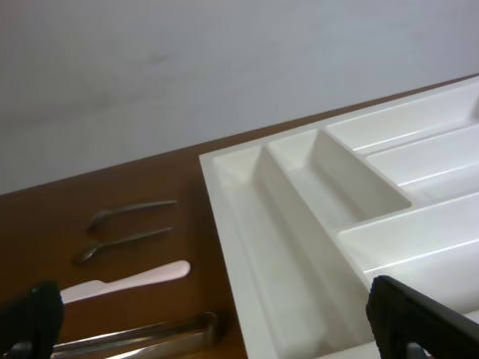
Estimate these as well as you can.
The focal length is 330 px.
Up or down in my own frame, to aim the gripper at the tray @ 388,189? down
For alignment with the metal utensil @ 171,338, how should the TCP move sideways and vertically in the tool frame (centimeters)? 3.9 centimetres to the left, then 16.8 centimetres down
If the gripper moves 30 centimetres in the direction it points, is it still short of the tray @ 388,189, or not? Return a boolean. false
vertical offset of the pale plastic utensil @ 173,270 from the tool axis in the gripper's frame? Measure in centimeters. 16.5 centimetres down
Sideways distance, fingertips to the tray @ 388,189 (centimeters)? 16.3 centimetres to the right
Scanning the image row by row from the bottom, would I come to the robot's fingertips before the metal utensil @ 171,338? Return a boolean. false
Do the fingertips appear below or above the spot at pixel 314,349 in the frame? above
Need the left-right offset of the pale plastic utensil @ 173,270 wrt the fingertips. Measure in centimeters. 4.7 centimetres to the left
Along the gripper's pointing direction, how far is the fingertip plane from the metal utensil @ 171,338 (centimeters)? 11.5 centimetres
